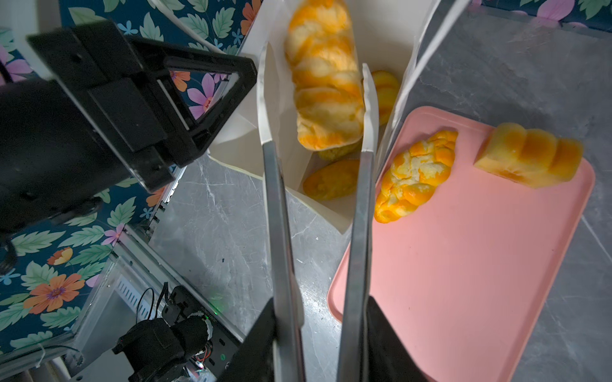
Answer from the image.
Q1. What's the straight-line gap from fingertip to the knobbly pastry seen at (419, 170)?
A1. Something like 0.302 meters.

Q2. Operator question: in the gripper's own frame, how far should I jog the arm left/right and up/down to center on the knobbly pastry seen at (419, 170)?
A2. Move 0.160 meters to the right and 0.047 meters down.

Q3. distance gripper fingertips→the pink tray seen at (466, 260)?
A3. That's about 0.337 meters.

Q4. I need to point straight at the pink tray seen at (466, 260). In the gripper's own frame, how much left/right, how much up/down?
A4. In the gripper's own frame, pointing the fingers straight at the pink tray seen at (466, 260) calls for a shift of 0.230 meters to the right and 0.162 meters down.

